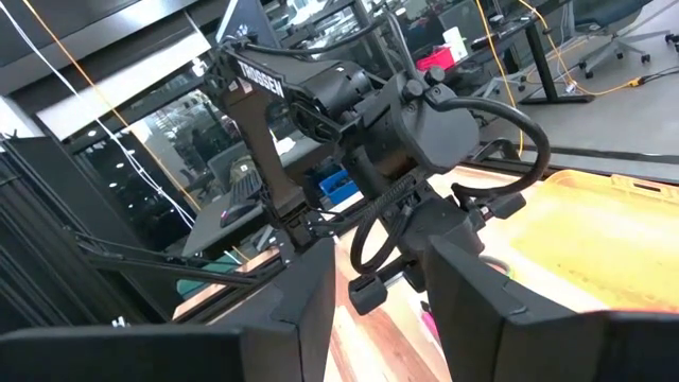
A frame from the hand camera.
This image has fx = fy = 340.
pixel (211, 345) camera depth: 0.1 ft
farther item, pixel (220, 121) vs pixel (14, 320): pixel (220, 121)
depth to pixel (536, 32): 8.9 ft
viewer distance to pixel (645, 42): 10.1 ft
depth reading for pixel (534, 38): 9.0 ft
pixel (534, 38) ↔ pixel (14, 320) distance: 13.8 ft
